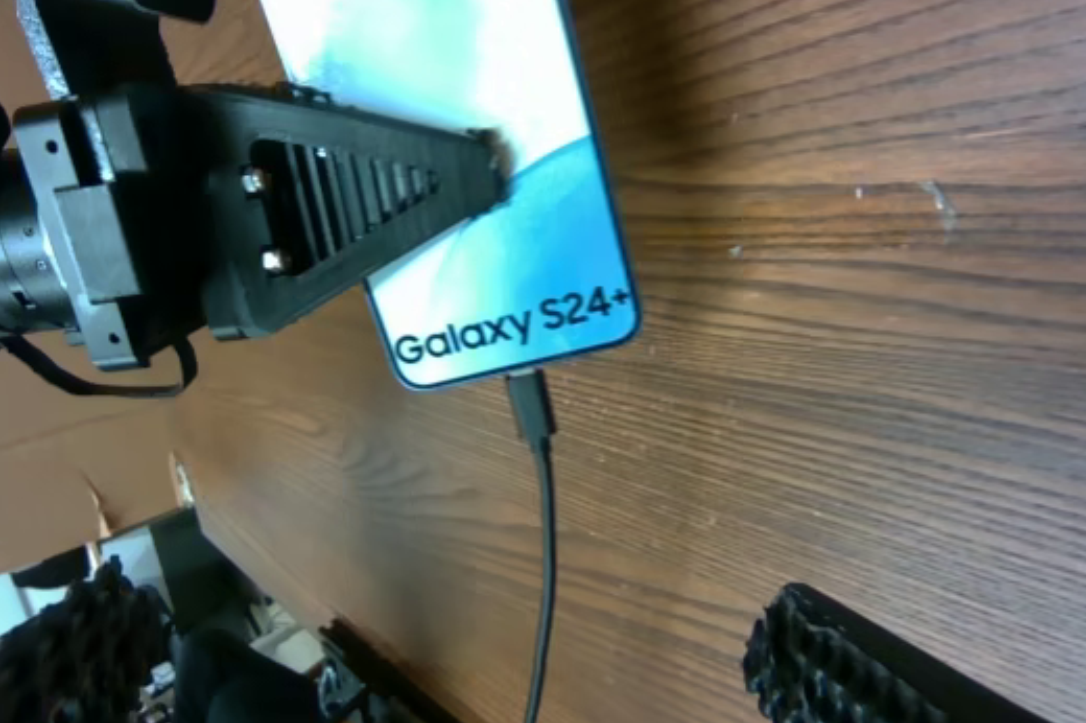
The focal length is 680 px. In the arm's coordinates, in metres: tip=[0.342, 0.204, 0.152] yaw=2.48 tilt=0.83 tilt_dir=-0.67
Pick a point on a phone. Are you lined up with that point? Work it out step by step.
Phone: pixel (510, 297)
Spot straight below the gripper: (889, 337)
Error right in the picture ≈ -0.073 m
Error up in the picture ≈ 0.011 m
Picture right, in the arm's axes = (cos(yaw), sin(yaw)) = (cos(2.48), sin(2.48)) = (-0.789, 0.614)
Picture up, in the arm's axes = (-sin(yaw), cos(yaw)) = (-0.614, -0.789)
Move = error right × picture right + error up × picture up = -0.073 × (-0.789, 0.614) + 0.011 × (-0.614, -0.789) = (0.051, -0.054) m
New position = tip + move = (0.342, 0.204) + (0.051, -0.054) = (0.393, 0.150) m
Distance to move = √(0.051² + (-0.054)²) = 0.074 m
Lined up (within 0.02 m)? 0.074 ≥ 0.02, so no
